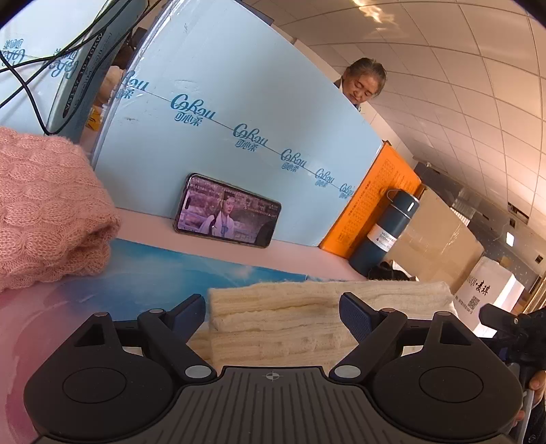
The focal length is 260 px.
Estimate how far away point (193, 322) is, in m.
0.116
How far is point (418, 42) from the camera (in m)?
1.715
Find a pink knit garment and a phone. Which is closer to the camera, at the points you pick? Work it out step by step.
Pink knit garment: at (59, 219), depth ≈ 11.4 cm
Phone: at (215, 208), depth ≈ 32.2 cm
Depths: 11.4 < 32.2
Closer: pink knit garment
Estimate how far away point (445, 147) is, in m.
3.684
